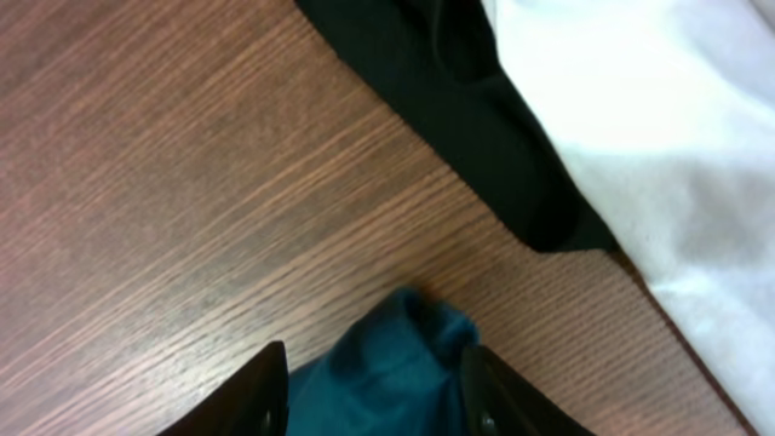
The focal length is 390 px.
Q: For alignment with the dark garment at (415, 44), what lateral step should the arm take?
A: right: 0.9 centimetres
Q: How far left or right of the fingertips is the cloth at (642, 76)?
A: right: 6.3 centimetres
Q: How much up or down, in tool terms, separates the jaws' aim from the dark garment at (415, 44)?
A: up: 6.9 centimetres
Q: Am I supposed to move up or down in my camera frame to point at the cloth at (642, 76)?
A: up
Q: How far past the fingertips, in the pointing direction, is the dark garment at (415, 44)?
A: 5.6 centimetres
